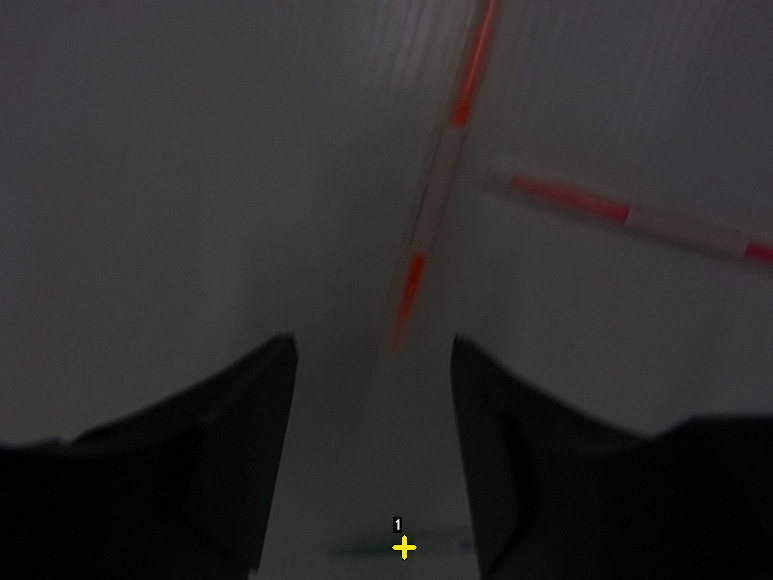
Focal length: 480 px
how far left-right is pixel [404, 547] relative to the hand 1.4cm to the right
